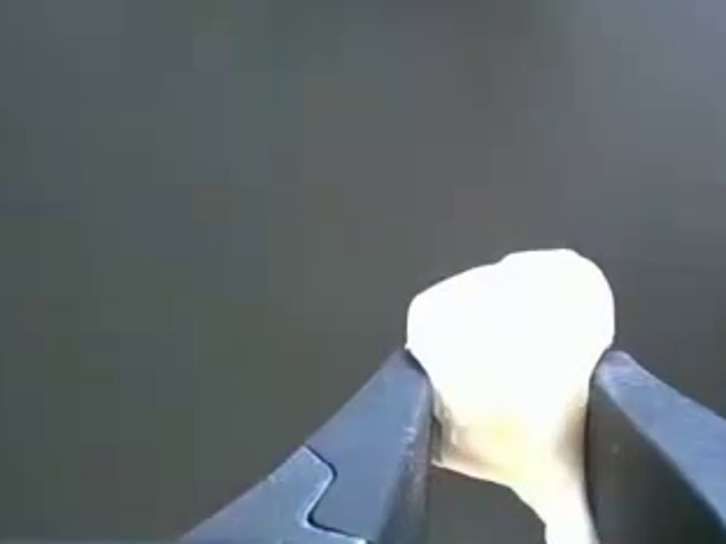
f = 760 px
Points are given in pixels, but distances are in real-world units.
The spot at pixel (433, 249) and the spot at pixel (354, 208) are 3 cm apart.
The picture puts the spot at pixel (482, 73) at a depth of 26 cm.
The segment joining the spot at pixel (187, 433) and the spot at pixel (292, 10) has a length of 16 cm.
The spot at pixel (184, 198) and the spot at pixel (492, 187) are 11 cm apart.
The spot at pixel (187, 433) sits 27 cm from the camera.
